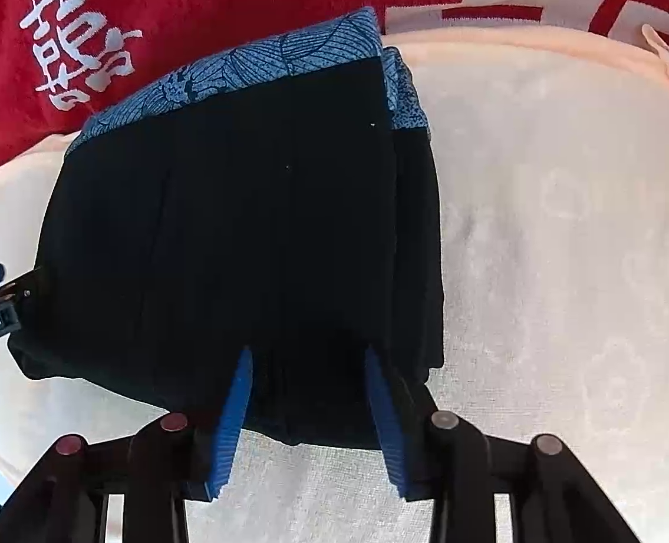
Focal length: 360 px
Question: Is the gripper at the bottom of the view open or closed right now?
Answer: Open

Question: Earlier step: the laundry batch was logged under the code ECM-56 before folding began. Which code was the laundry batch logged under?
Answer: The laundry batch was logged under ECM-56.

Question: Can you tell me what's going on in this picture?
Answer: A gripper with blue finger pads reaches toward a folded black garment with a blue patterned edge, lying on a pale cloth beside a red fabric with white characters.

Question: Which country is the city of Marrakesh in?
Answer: Marrakesh is in Morocco.

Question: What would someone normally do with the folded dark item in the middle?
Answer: Wear it as clothing

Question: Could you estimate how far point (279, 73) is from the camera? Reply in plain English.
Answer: Looks like 16.1 cm.

